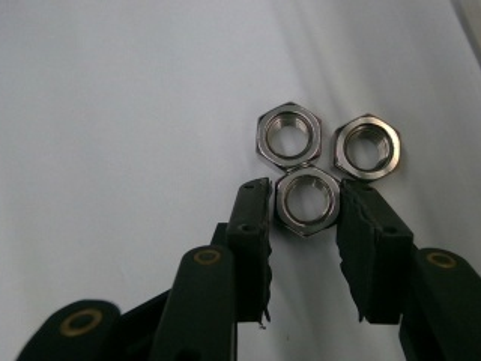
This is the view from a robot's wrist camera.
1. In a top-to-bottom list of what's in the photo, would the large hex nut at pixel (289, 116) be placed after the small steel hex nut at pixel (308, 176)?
no
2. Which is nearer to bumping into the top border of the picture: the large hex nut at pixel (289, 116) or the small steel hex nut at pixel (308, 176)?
the large hex nut
